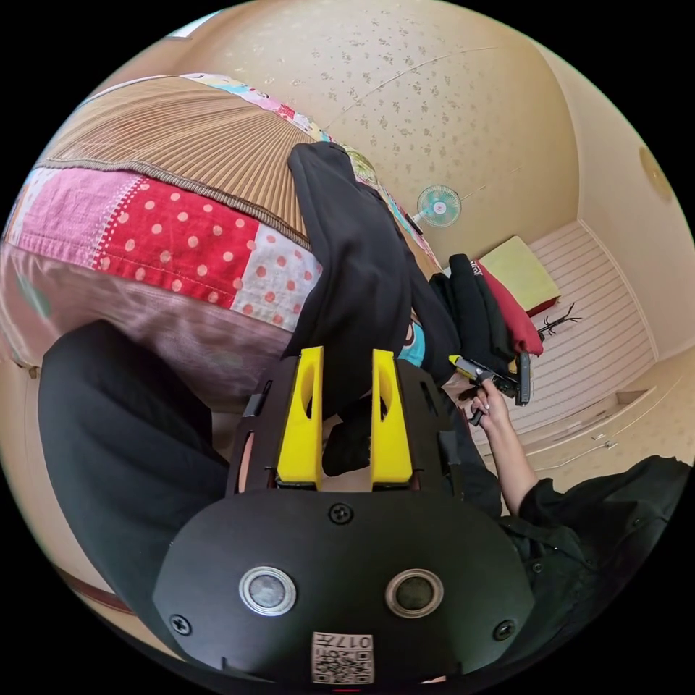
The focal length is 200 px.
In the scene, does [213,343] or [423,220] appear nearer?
[213,343]

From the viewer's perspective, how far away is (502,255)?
2260 millimetres

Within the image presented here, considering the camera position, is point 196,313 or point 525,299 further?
point 525,299

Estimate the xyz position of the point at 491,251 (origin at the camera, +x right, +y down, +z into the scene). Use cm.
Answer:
(208.3, -153.2, 238.0)

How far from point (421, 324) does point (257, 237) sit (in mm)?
435

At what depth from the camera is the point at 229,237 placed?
17.0 centimetres

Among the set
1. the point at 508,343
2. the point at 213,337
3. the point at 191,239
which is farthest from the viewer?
the point at 508,343

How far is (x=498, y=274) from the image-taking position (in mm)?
2306

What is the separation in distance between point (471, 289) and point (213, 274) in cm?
87.8

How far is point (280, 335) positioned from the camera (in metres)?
0.25

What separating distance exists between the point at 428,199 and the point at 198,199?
7.258 ft

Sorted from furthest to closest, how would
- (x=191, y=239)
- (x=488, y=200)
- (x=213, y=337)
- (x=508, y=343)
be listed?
(x=488, y=200), (x=508, y=343), (x=213, y=337), (x=191, y=239)

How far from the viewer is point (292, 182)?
11.50 inches

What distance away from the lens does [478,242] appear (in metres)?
2.27

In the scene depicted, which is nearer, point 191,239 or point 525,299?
point 191,239

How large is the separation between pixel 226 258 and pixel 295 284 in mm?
86

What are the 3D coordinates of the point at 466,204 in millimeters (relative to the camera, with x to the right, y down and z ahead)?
(1358, -1758, 1776)

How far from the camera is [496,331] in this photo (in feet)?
2.29

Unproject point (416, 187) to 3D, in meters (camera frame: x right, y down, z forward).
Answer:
(0.689, -1.737, 1.642)

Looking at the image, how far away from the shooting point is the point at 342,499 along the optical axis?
4.9 cm

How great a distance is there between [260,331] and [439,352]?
0.50 metres

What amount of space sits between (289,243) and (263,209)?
0.06 metres

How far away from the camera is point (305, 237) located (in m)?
0.25
